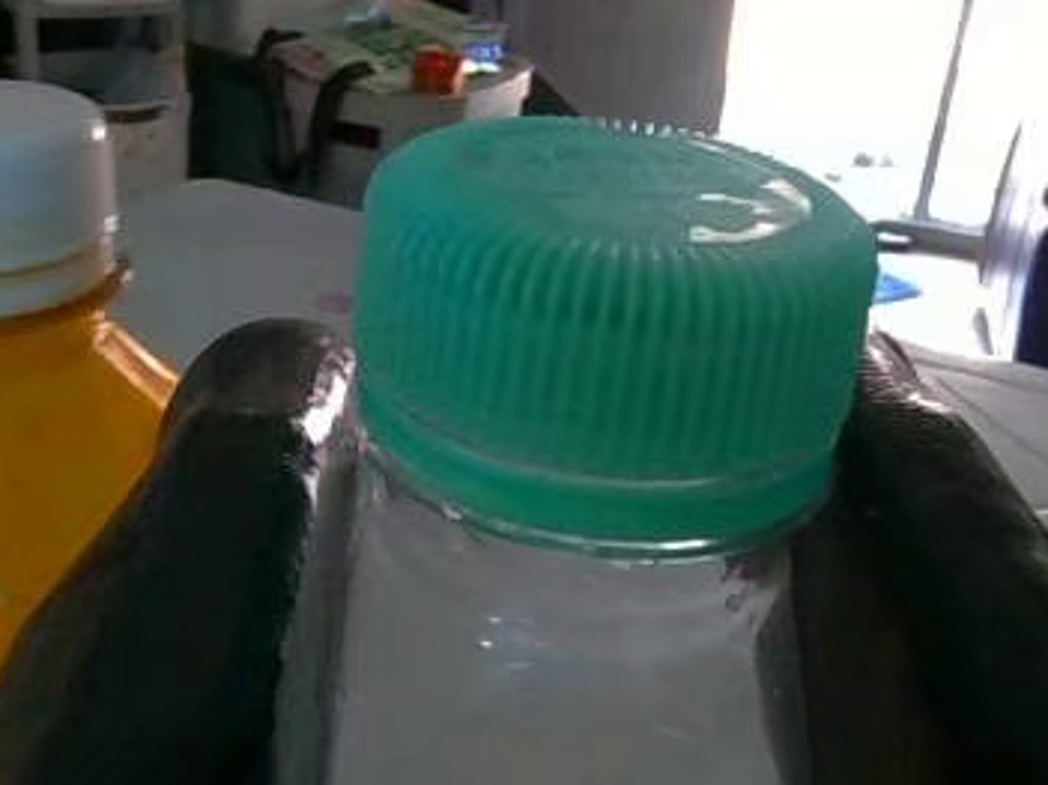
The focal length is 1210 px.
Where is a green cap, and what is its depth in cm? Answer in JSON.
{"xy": [613, 314], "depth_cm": 6.3}
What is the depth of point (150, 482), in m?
0.07
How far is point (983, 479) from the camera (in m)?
0.07
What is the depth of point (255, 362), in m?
0.08
